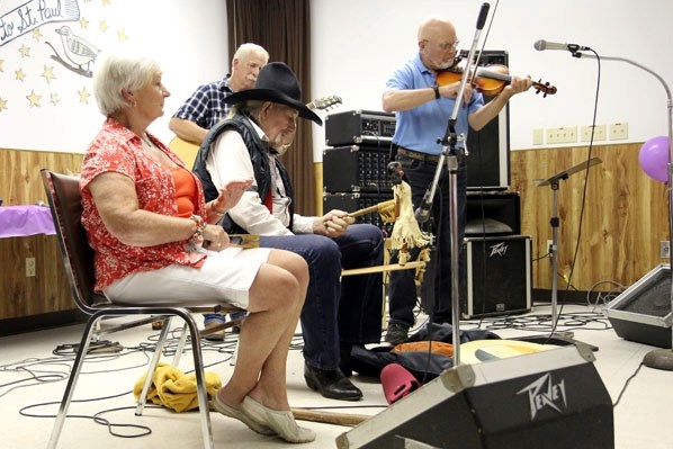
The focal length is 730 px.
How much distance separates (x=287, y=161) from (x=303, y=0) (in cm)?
125

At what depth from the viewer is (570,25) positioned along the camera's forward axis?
4608mm

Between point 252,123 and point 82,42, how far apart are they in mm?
2581

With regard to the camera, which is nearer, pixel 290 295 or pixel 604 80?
pixel 290 295

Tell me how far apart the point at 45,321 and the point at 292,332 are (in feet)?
9.01

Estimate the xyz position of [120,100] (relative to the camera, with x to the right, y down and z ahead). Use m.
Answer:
(-0.53, -0.31, 1.80)

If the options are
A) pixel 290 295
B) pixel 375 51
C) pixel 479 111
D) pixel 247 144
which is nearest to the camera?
pixel 290 295

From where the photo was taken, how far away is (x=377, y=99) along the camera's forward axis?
5.43m

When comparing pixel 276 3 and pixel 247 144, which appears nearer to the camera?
pixel 247 144

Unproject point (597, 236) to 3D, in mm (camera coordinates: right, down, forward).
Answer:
(1637, 78, 4566)

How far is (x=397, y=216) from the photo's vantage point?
8.57ft

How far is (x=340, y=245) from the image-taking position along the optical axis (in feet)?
8.11

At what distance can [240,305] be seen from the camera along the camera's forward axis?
172cm

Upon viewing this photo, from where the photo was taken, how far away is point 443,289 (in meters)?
3.24

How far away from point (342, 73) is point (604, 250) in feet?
7.72

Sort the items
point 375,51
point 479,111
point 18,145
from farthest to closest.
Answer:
point 375,51, point 18,145, point 479,111

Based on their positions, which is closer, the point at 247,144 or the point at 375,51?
the point at 247,144

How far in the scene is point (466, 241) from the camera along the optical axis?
4113mm

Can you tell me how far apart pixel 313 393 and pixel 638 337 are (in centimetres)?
162

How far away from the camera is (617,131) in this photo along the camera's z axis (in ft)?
14.6

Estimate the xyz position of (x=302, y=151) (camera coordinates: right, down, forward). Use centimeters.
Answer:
(-27, -57, 567)

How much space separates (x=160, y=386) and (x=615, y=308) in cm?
209

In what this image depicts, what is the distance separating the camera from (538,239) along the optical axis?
15.7 feet
